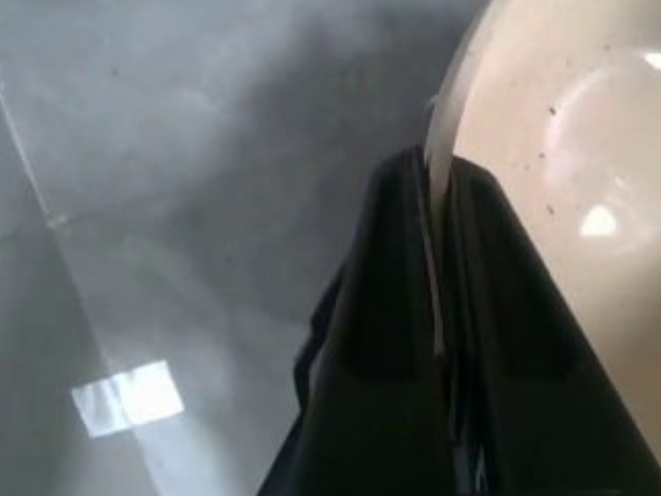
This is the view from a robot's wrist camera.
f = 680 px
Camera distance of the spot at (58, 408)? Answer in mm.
Approx. 612 millimetres.
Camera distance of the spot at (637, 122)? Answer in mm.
Approx. 169 millimetres.
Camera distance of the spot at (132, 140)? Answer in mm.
Approx. 636 millimetres.
